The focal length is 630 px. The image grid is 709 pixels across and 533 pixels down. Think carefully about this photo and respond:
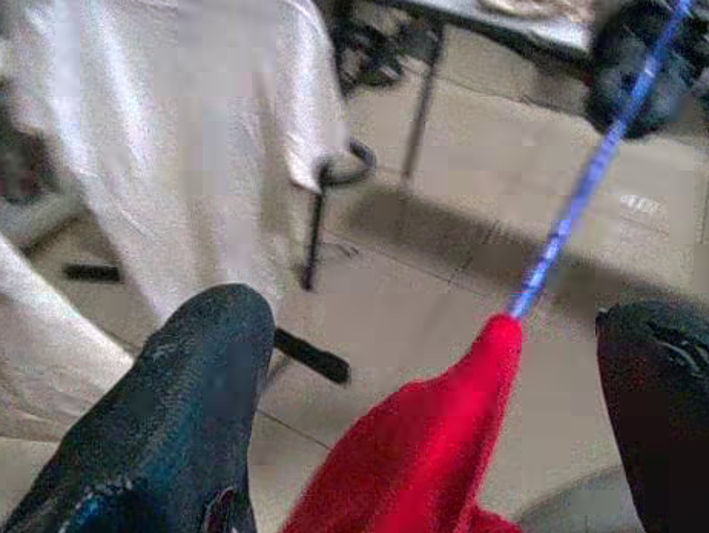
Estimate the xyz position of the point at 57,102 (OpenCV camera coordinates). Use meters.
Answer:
(-0.344, -0.190, 0.731)

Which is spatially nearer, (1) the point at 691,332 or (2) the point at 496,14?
(1) the point at 691,332

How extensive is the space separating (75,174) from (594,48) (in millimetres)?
667

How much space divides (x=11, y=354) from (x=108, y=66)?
1.189 ft

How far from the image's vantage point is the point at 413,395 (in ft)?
0.41

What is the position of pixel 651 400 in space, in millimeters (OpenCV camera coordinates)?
(40, 18, 82)

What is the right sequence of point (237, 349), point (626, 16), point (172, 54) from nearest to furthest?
point (237, 349) < point (626, 16) < point (172, 54)

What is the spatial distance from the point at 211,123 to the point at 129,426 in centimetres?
80.8

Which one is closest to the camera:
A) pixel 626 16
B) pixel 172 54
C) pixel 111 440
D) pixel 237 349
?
pixel 111 440

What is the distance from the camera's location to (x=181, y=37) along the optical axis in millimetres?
762

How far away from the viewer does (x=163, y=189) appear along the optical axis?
0.84m

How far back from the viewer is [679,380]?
0.245 ft

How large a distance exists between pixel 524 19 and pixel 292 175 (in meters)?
0.45

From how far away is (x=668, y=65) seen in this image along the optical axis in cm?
28.1

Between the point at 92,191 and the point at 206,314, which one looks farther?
the point at 92,191

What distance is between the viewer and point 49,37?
0.70 metres

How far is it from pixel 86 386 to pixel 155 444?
583mm

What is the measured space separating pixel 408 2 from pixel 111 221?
547 millimetres

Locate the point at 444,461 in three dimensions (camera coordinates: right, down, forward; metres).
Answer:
(0.016, 0.035, 0.110)

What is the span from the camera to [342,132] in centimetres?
89.4

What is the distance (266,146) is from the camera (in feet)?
2.85

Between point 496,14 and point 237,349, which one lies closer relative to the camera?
point 237,349

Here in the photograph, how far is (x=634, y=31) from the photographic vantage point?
288mm
